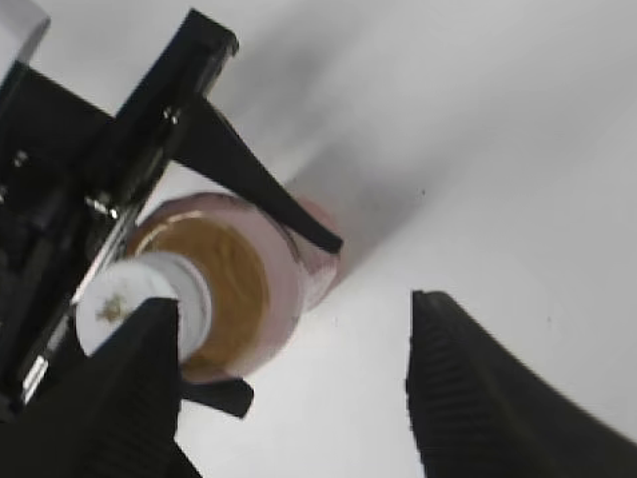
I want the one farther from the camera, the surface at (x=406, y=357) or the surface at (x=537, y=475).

The surface at (x=406, y=357) is further away.

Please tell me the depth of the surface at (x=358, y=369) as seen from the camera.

37.8 centimeters from the camera.

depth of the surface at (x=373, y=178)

The camera is 37.1 centimeters from the surface at (x=373, y=178).

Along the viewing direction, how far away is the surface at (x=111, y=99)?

It's about 39.7 centimeters away.

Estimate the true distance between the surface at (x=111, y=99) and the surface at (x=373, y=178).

Straight line: 16.9 centimeters.

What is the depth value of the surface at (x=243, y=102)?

Roughly 38.2 centimeters.

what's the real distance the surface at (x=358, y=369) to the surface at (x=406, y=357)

~2.8 centimeters

